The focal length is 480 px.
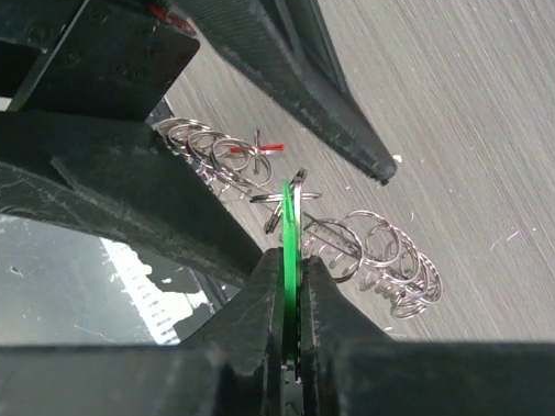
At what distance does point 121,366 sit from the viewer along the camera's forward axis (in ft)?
0.110

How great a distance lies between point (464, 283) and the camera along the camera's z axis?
51.1 cm

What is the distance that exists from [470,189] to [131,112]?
1.424 ft

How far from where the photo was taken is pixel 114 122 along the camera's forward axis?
0.156 m

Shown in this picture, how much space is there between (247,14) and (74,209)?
0.227ft

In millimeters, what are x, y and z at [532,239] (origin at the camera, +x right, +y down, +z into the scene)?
(282, 35, 508)

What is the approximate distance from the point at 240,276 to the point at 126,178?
0.044 m

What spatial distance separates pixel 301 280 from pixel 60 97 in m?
0.087

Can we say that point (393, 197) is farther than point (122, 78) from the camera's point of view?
Yes

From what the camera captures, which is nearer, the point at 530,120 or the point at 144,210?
the point at 144,210

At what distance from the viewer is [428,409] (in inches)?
1.21

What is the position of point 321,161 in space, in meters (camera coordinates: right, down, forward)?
(0.048, -0.050, 0.510)

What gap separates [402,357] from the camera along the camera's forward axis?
0.108ft

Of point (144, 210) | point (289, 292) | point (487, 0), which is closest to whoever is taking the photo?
point (289, 292)

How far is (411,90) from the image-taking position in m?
0.507

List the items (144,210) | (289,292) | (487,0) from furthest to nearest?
(487,0) → (144,210) → (289,292)

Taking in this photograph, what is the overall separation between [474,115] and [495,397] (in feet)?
1.734

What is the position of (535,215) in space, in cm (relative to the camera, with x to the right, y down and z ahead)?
(28.5, 0.9, 50.8)

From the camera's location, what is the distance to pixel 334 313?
0.091 m

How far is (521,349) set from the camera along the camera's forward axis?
3.3 centimetres

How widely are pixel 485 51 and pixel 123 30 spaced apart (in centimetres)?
47.4

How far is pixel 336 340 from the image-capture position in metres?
0.078

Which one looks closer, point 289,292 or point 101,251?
point 289,292
